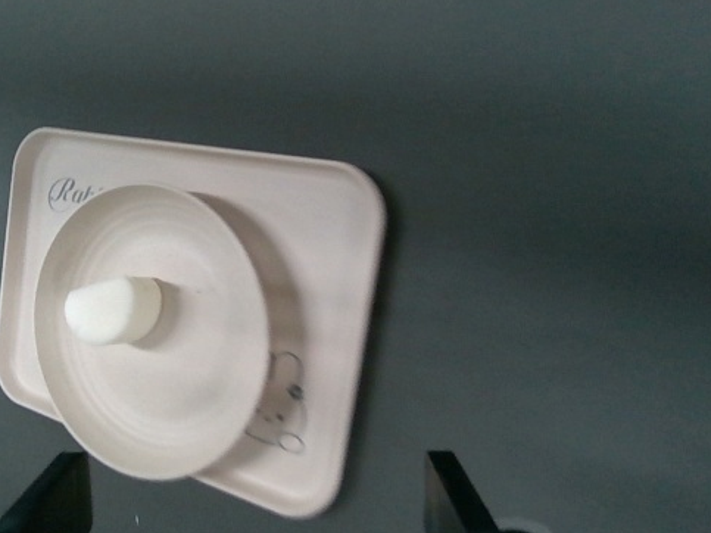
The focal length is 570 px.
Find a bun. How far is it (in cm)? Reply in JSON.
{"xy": [114, 314], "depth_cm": 36.8}
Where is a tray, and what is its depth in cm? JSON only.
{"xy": [331, 246], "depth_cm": 34.8}
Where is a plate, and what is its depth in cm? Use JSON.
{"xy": [184, 373], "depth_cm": 39.8}
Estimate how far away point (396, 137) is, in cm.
33.3
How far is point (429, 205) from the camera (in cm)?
32.6
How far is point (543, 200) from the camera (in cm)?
30.1
